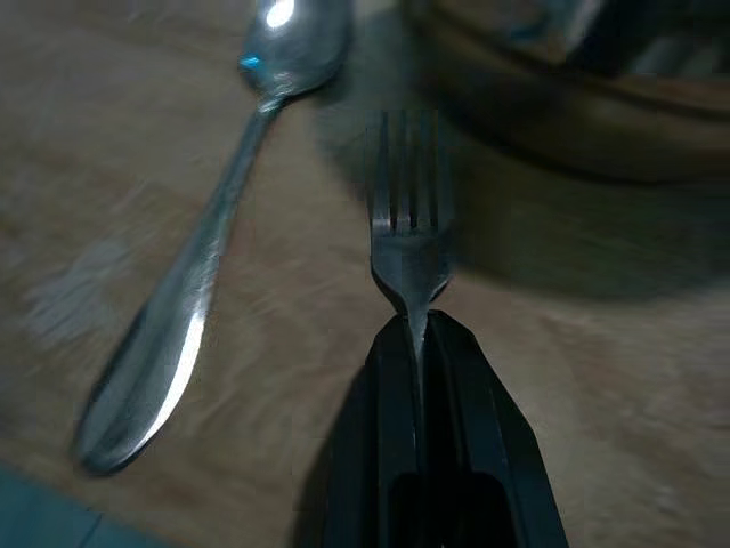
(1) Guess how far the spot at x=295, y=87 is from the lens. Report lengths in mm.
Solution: Somewhere near 140mm.
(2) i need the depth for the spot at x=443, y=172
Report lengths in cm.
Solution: 13.0cm, roughly.
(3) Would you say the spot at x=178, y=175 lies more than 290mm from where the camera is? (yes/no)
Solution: No.
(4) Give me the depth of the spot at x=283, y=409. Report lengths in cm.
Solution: It's about 9.5cm away.
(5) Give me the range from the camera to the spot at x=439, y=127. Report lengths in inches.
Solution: 5.5in or so.
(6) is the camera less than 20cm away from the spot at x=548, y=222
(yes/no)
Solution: Yes.
